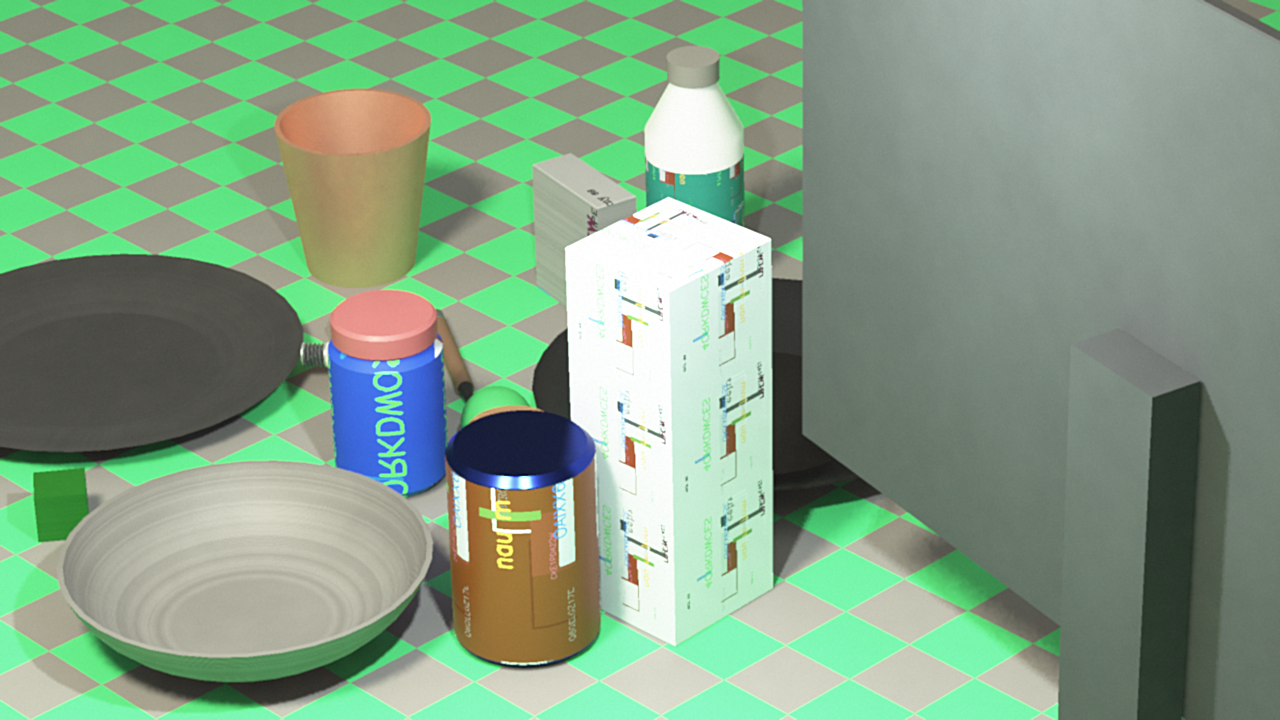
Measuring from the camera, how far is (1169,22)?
1.605 m

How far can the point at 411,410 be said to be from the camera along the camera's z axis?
210.0cm

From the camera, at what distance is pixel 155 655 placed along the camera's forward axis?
1.928 meters

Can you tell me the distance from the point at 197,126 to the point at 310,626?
0.608 metres

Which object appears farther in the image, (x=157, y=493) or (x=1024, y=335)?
(x=157, y=493)

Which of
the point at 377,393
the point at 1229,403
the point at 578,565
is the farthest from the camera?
the point at 377,393

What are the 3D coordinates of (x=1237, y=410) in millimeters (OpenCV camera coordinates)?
(245, 21, 1638)

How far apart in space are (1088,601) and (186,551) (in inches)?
21.43

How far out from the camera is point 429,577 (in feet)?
6.755

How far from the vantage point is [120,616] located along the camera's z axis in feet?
6.593

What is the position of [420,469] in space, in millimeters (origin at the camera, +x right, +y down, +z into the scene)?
(-116, 58, 2119)

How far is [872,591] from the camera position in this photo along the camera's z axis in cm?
203.9

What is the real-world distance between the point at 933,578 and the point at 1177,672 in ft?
1.113

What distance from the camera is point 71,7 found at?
270.7 cm

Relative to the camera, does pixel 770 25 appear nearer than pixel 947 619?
No

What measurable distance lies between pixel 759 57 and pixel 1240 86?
41.45 inches

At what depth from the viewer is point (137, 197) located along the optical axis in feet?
8.043
